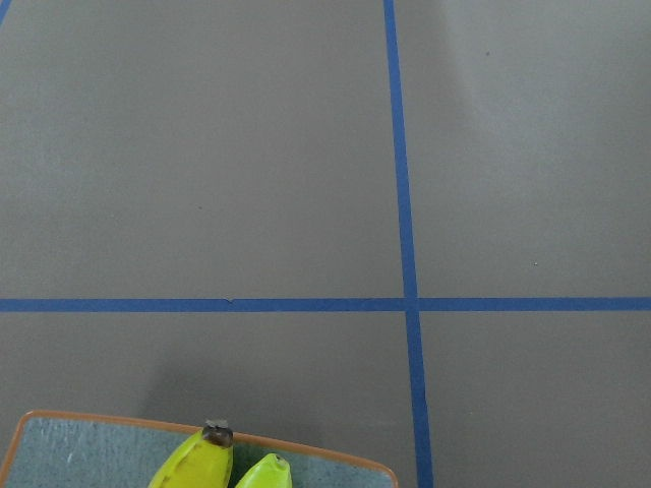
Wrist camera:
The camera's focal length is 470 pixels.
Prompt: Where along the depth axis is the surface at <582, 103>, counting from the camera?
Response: Approximately 16.6 in.

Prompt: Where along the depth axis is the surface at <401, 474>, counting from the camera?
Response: Approximately 11.9 in.

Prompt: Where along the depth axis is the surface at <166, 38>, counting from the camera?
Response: Approximately 18.3 in.

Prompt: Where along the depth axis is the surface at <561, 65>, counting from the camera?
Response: Approximately 17.4 in.

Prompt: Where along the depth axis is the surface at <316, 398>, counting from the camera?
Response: Approximately 12.7 in.

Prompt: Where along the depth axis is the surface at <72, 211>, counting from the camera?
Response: Approximately 15.2 in.

